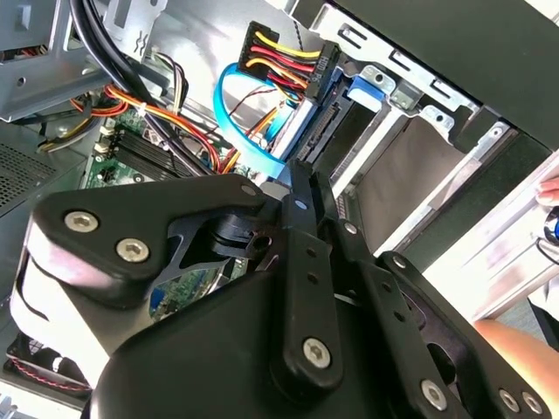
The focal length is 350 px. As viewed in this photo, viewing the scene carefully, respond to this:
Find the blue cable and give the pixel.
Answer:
(229, 128)

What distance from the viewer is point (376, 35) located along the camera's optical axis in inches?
5.48

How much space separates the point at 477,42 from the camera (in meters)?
0.133

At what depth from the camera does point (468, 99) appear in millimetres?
148

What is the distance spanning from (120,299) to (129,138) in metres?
0.301

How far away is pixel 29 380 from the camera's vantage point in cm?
30.9

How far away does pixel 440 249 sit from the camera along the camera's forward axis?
0.602 ft

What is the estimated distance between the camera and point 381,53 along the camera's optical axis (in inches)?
5.62

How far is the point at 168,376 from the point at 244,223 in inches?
2.35

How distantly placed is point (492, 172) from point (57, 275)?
17.2 centimetres

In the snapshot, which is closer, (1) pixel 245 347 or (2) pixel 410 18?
(1) pixel 245 347

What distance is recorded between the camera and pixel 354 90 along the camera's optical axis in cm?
15.9

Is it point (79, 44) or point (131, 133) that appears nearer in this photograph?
point (79, 44)

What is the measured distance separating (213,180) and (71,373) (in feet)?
1.050

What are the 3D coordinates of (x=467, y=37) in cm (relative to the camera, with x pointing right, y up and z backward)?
(7.3, 6.6, -13.3)

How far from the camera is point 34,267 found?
7.3 centimetres

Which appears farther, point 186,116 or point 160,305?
point 160,305

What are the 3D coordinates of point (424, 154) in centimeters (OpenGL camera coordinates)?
(10.2, 3.8, -24.2)
